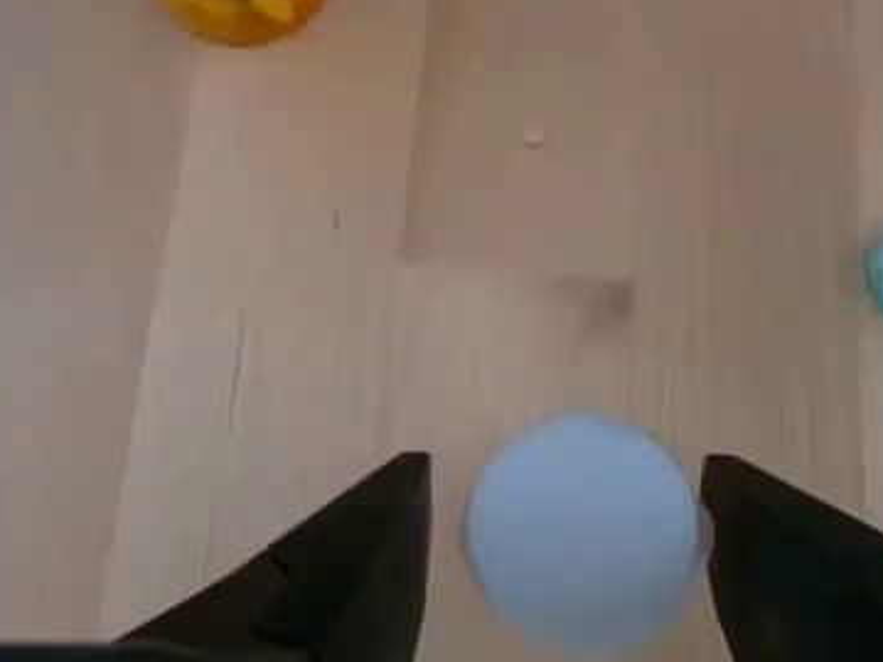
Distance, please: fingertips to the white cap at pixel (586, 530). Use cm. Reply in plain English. 1.2cm from the fingertips.
